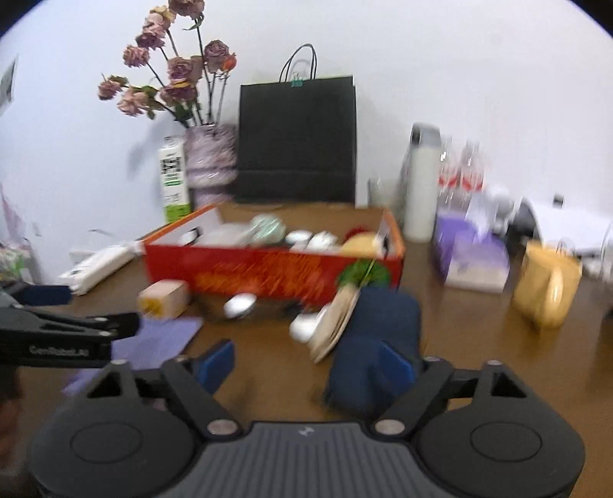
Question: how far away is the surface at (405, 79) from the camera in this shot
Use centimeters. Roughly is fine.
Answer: 51 cm.

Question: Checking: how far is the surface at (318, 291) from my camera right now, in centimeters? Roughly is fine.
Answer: 31 cm.

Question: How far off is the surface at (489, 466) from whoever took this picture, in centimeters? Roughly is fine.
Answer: 4 cm.

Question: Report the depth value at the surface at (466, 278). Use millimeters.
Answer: 358 mm.

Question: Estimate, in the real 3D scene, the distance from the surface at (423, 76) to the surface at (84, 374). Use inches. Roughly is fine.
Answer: 31 in.

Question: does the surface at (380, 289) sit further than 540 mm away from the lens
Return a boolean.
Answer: False

